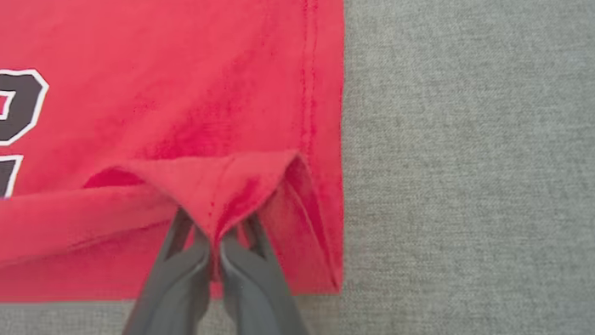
What is the depth value of the point at <475, 300>? A rough figure will do. Don't use digits.
one hundred forty-one millimetres

What is the depth value of the point at <83, 70>? A rough figure will do. Don't use digits.
two hundred millimetres

What is the depth value of the point at <432, 9>? A rough figure will do. Don't use digits.
one hundred ninety-eight millimetres

What is the depth value of the point at <405, 26>? A rough figure will do. Don't use digits.
one hundred ninety-four millimetres

